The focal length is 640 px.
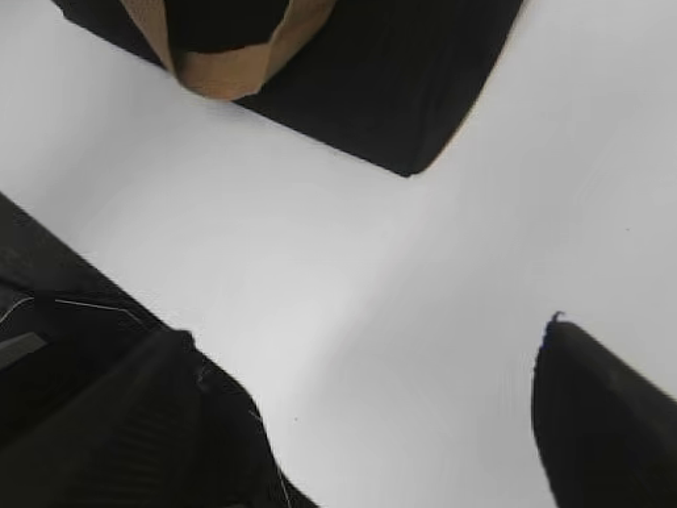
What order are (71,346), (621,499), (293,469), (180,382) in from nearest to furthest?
(621,499)
(180,382)
(293,469)
(71,346)

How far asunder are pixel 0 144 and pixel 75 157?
47 mm

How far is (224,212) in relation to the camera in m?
0.374

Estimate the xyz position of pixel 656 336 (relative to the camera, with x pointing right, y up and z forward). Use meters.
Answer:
(0.170, -0.044, 0.338)

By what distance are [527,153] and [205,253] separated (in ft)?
0.627

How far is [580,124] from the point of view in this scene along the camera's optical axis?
14.07 inches

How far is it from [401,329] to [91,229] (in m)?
0.187

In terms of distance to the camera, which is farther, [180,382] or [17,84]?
[17,84]

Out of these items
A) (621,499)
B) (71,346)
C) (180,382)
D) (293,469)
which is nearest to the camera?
(621,499)

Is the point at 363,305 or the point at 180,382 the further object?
the point at 363,305

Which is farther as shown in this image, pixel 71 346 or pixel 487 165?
pixel 71 346

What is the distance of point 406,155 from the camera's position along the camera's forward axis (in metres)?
0.342

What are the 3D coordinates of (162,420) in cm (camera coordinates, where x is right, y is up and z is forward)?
(-2.8, -2.6, 10.4)

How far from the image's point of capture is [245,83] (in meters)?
0.317

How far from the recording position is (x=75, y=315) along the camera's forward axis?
0.987m

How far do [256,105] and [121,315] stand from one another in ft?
2.305

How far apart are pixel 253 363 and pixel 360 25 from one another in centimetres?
19.0

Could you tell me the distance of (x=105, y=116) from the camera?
39.0 centimetres

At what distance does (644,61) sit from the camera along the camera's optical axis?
358 mm

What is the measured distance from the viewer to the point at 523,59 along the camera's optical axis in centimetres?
36.6

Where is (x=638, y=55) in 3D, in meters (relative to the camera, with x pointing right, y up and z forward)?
(0.170, 0.112, 0.359)

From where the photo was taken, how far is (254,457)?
0.914m

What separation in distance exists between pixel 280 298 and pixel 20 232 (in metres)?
0.903
